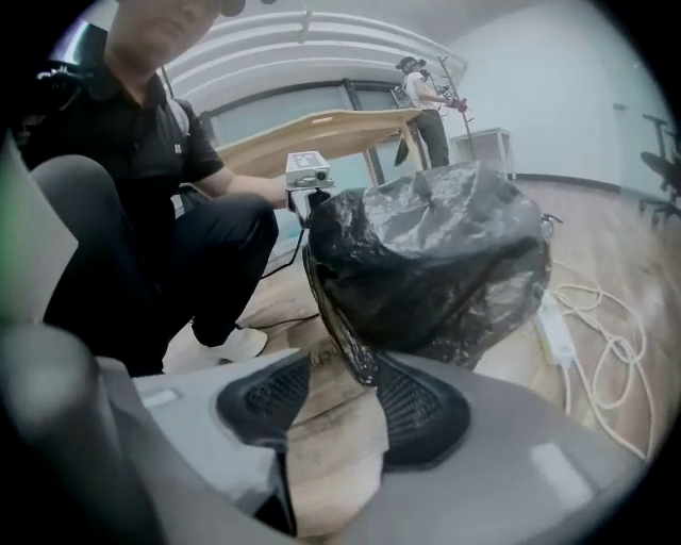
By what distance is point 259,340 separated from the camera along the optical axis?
0.464 meters

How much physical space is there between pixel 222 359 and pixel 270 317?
0.235 meters

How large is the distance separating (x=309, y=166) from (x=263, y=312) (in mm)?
590

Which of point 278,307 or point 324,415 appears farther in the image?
point 278,307

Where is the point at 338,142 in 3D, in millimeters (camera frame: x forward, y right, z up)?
(897, -16, 878)

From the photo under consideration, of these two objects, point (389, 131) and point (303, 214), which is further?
point (389, 131)

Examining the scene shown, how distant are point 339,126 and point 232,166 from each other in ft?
2.027

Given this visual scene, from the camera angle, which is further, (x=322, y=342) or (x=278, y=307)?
(x=278, y=307)

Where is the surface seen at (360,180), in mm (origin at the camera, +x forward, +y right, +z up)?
(1911, 245, 1210)

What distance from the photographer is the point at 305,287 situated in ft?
2.340

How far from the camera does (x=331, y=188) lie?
1.009 ft

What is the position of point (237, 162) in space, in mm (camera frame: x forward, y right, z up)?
(626, -519, 556)

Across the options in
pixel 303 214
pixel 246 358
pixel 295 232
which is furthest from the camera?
pixel 295 232

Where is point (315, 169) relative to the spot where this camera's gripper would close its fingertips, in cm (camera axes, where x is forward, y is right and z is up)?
(18.4, -4.5, 26.3)

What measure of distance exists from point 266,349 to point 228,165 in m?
0.860

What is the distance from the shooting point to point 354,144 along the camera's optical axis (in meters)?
1.040

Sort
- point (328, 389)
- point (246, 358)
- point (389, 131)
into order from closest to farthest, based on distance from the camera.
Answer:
point (328, 389) → point (246, 358) → point (389, 131)

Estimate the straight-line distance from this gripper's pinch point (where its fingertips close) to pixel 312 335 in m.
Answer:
0.388

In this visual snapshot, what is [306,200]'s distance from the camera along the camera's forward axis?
279 millimetres

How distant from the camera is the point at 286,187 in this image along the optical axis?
0.299 meters

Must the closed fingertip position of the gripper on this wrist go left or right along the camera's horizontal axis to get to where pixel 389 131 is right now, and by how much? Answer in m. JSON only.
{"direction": "right", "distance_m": 0.352}

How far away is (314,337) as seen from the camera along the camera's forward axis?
0.452m

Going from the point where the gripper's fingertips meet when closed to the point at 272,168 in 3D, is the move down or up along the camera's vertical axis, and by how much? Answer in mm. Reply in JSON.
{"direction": "up", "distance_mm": 764}

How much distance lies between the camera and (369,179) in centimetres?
194.1

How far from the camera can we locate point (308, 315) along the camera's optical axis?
54.2cm

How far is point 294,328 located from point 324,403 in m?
0.272

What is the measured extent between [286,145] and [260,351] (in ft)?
3.089
